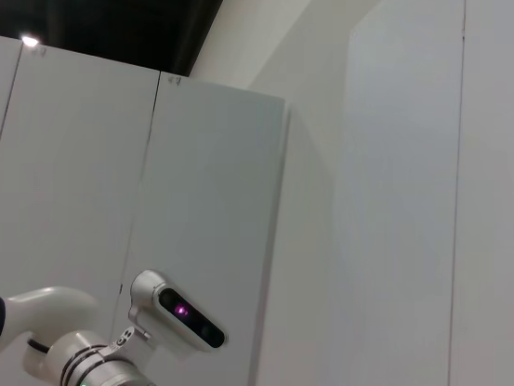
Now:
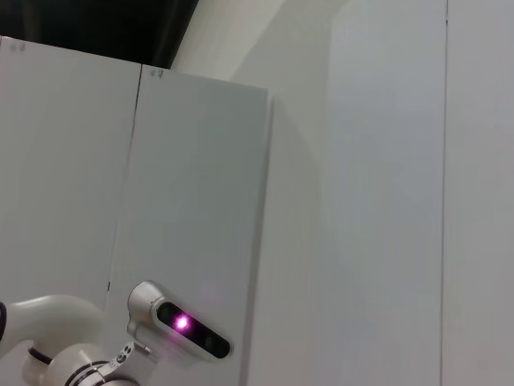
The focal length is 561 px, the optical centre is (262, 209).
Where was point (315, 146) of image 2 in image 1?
[329, 157]
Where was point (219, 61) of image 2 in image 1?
[237, 70]
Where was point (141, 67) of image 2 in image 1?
[160, 74]
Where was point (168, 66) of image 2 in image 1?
[187, 74]
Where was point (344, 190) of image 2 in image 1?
[357, 202]
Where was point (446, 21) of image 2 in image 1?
[464, 36]
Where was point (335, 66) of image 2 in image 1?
[351, 78]
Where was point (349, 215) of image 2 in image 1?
[360, 227]
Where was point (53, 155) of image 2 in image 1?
[70, 159]
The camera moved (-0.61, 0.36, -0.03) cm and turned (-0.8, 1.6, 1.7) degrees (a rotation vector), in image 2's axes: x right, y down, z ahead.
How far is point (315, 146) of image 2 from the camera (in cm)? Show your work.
Match in image 1: (329, 157)
Lens distortion: small
Without the rotation = (329, 157) rotated by (0.8, -1.6, -1.7) degrees = (312, 148)
Disparity in x = 312 − 315 = -3 px, too small to triangulate
Estimated depth ≈ 122.2 cm
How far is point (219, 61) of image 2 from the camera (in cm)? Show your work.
Match in image 1: (237, 70)
Lens distortion: small
Without the rotation = (237, 70) rotated by (0.8, -1.6, -1.7) degrees = (217, 62)
Disparity in x = 217 − 219 = -2 px, too small to triangulate
Estimated depth ≈ 217.0 cm
